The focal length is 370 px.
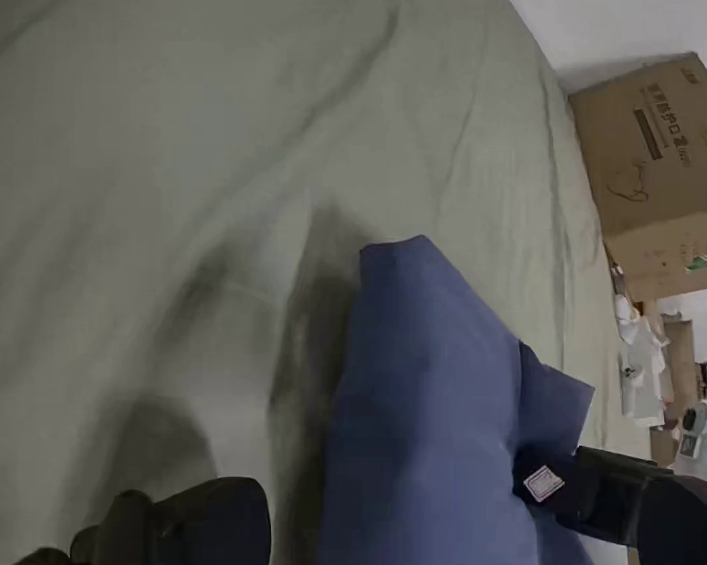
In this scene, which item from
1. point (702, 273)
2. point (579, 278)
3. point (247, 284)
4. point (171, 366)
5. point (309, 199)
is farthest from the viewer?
point (702, 273)

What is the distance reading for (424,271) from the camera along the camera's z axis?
0.458 feet

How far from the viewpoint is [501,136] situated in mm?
362

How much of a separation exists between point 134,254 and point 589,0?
1197 millimetres

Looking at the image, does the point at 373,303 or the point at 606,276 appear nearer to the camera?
the point at 373,303

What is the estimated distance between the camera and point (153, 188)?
0.386 feet

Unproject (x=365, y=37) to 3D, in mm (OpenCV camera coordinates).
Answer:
(-2, -168, 223)

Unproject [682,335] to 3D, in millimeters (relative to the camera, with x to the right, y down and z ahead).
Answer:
(1512, 228, 1238)

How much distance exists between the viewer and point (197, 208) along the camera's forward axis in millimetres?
128

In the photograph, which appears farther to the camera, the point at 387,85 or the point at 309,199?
the point at 387,85

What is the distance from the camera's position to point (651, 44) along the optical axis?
732 millimetres

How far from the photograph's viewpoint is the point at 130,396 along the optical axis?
0.325 ft

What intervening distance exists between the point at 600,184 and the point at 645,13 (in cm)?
57.8

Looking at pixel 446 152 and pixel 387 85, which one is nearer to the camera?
pixel 387 85

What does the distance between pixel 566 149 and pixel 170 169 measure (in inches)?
30.14

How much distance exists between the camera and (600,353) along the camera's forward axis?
1.595 ft

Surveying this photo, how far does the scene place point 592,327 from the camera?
47.7 centimetres

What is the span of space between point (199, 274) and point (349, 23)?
19.7 centimetres

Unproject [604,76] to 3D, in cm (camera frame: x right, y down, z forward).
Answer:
(76.0, -71.4, 90.5)

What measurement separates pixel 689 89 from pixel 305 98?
1194 mm

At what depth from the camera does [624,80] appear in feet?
2.830

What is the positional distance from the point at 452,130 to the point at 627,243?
78.5cm

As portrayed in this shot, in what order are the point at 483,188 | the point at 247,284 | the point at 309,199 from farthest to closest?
the point at 483,188
the point at 309,199
the point at 247,284
